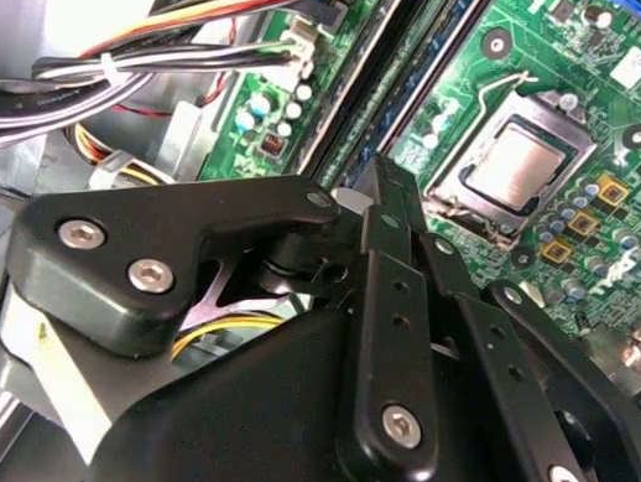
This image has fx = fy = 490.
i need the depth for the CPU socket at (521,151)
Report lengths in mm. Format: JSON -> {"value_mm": 206}
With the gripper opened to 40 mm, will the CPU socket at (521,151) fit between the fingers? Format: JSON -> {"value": false}
